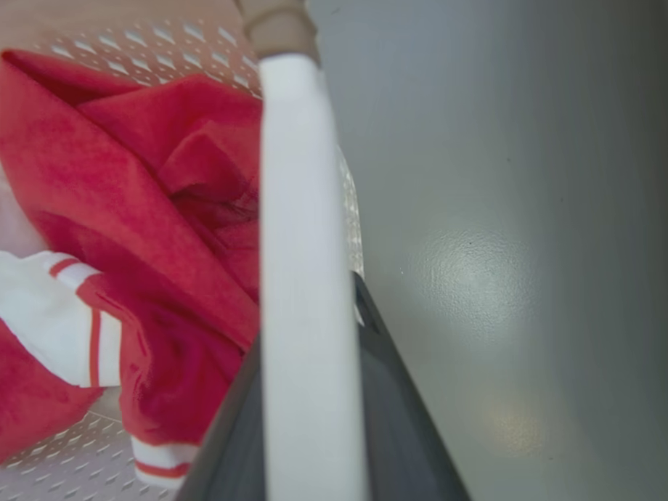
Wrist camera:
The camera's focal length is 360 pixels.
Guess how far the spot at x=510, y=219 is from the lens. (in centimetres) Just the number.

17.7

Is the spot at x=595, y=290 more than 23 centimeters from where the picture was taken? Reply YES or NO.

NO

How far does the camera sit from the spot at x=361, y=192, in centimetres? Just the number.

19.0

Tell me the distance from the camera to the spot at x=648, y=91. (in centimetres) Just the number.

16.4

